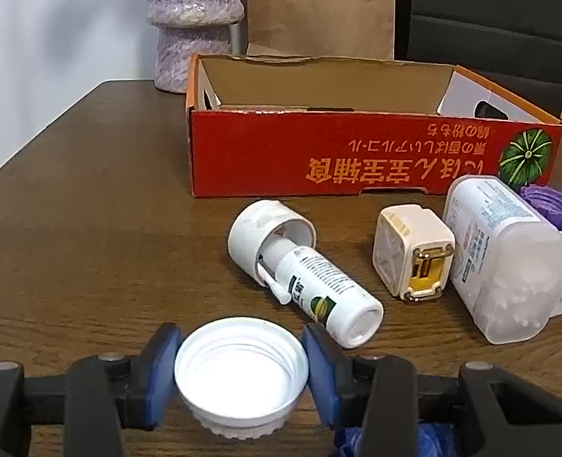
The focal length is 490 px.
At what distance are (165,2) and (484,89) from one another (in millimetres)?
400

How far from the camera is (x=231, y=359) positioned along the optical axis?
13.9 centimetres

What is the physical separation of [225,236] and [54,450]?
0.611 ft

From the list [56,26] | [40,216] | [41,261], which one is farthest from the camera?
[56,26]

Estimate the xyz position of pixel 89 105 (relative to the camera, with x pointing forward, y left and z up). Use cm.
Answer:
(57.6, 24.2, 15.6)

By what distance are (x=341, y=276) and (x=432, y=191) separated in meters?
0.189

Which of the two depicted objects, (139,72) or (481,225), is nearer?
(481,225)

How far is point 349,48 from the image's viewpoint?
0.629 m

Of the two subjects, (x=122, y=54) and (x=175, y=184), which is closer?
(x=175, y=184)

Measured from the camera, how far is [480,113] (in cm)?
51.8

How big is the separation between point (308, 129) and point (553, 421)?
29.6 centimetres

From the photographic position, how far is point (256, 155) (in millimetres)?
357

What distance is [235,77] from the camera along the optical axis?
54.5 cm

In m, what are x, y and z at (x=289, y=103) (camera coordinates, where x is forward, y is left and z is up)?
(0.572, -0.011, 0.149)

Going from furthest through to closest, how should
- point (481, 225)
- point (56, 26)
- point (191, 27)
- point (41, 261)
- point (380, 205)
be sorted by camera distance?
1. point (56, 26)
2. point (191, 27)
3. point (380, 205)
4. point (41, 261)
5. point (481, 225)

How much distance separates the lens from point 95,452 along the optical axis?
2.53 inches

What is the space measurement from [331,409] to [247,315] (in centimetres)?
15.9

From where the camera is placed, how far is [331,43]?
0.629 meters

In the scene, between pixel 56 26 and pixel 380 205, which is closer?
pixel 380 205

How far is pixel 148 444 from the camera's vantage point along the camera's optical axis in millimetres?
184

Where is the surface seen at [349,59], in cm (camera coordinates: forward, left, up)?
(55.3, -8.3, 19.8)

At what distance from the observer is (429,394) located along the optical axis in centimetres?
10.1

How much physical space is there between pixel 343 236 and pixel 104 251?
0.160 metres
